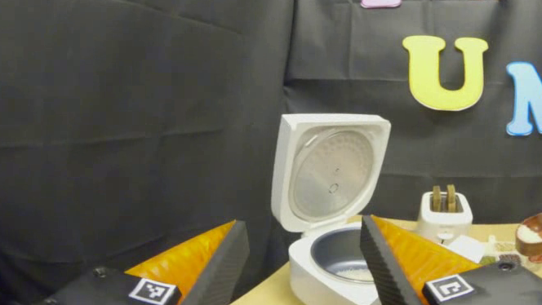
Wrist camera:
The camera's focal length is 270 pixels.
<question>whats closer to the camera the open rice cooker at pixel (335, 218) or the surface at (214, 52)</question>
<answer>The open rice cooker at pixel (335, 218)</answer>
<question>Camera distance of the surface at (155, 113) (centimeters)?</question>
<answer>About 72.0 cm</answer>
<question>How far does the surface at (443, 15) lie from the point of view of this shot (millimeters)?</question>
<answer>About 744 mm</answer>
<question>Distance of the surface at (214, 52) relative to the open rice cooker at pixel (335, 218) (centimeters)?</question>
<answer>About 72.2 cm</answer>
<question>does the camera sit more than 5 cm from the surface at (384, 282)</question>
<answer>Yes</answer>
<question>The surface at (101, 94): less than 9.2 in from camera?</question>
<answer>No</answer>
